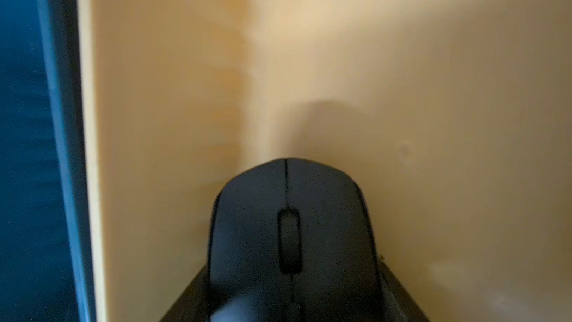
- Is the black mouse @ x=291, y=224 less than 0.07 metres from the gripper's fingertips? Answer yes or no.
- Yes.
